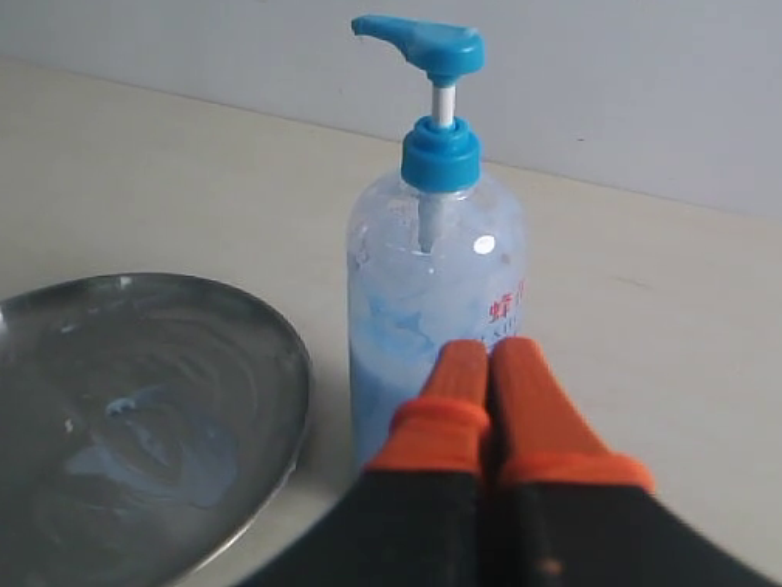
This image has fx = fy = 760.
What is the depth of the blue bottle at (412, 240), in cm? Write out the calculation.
Real size ≈ 8.2 cm
Edges: (347, 240), (524, 240)
Size in pixels = 524 - 347 = 177 px
Distance from the camera = focal length * real size / size in pixels = 760 * 8.2 / 177 = 35.2 cm
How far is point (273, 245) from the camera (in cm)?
62.0
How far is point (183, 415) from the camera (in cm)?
46.4
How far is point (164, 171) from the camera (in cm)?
70.8
